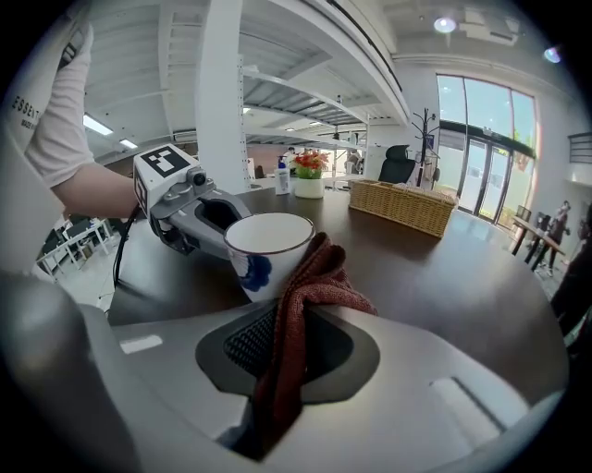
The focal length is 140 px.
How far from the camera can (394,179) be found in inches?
44.89

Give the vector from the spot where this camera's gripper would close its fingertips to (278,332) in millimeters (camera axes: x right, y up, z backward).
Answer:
(-5, -21, 17)

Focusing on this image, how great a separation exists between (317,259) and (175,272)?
0.244 meters

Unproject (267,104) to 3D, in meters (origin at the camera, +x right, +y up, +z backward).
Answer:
(-0.300, 1.428, -1.231)

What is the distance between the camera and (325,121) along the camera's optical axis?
1888mm

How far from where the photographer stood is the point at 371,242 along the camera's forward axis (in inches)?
10.62

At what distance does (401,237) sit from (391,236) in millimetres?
26

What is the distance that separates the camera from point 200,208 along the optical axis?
160 millimetres

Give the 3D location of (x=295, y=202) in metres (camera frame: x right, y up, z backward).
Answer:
(0.004, 0.108, -0.512)

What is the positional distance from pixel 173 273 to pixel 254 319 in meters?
0.218

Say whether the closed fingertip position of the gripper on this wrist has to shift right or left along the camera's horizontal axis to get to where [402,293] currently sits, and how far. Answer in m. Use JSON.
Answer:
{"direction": "right", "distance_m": 0.156}

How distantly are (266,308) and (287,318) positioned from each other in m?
0.017

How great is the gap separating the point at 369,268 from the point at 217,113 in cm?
96.4

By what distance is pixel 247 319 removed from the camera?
70mm

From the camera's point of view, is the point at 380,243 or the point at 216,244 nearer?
the point at 216,244

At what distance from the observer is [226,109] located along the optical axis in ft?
1.917

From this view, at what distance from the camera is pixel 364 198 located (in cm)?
40.4

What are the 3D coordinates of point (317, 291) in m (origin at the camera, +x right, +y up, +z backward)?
(0.017, -0.043, -0.094)

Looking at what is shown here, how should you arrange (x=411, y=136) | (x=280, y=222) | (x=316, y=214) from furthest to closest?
1. (x=411, y=136)
2. (x=316, y=214)
3. (x=280, y=222)

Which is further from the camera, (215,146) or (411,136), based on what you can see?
(411,136)

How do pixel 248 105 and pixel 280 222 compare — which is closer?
pixel 280 222

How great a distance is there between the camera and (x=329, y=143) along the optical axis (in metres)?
1.375

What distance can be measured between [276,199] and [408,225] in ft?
1.561

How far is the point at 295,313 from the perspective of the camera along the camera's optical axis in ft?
0.296

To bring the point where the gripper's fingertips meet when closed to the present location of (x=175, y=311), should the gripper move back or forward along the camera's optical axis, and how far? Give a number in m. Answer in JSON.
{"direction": "forward", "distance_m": 0.024}

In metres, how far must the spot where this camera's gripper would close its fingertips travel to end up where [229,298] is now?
0.096

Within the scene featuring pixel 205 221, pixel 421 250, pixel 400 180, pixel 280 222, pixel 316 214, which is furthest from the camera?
pixel 400 180
